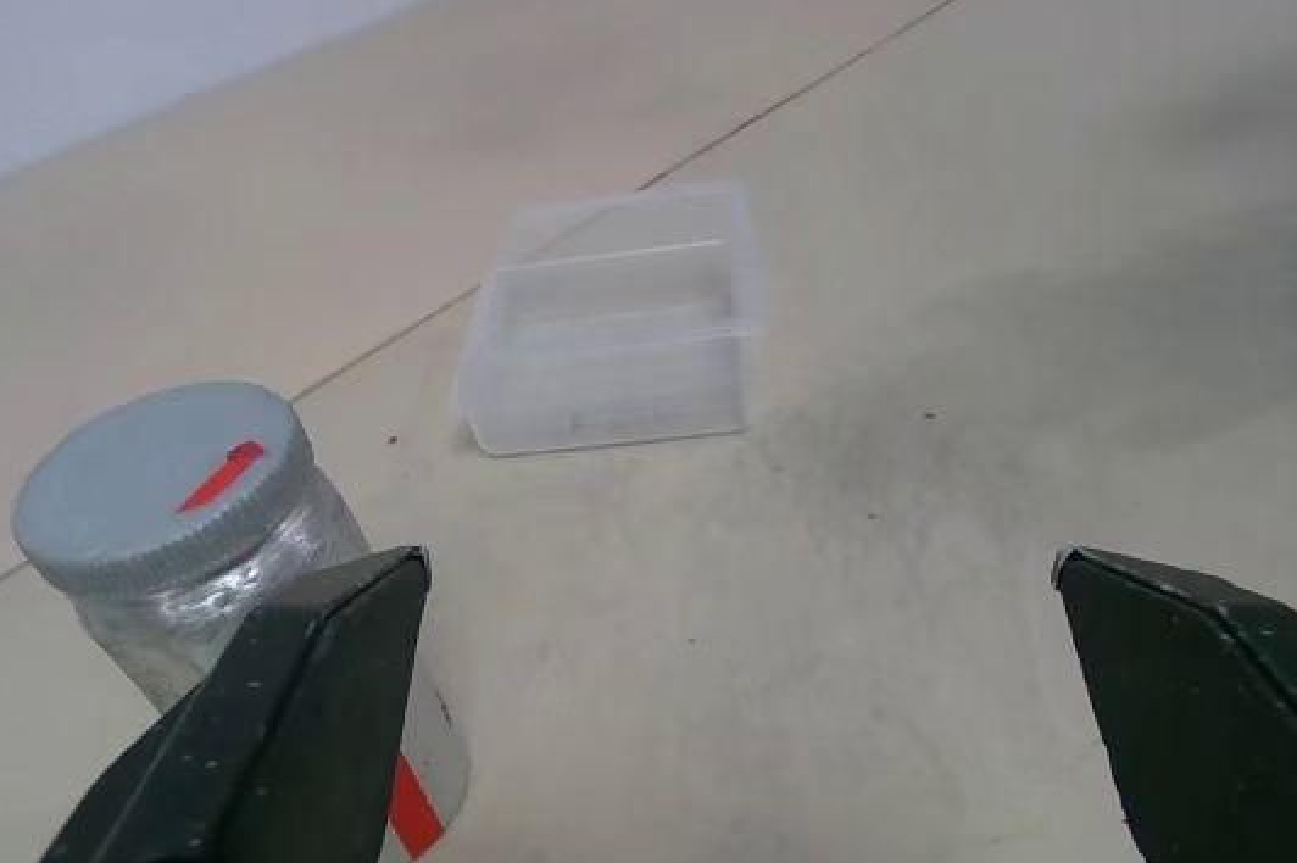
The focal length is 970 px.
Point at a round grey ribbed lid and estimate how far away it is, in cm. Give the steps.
Position in the image: (174, 483)
Edge pixels: (30, 558), (298, 424)
Apparent size = sqrt((298 - 30)**2 + (558 - 424)**2) = 300 px
Real size ~ 4.6 cm
Depth = focal length * real size / apparent size = 970 * 4.6 / 300 = 14.9 cm
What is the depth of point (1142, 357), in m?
0.317
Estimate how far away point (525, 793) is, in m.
0.231
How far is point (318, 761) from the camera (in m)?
0.072
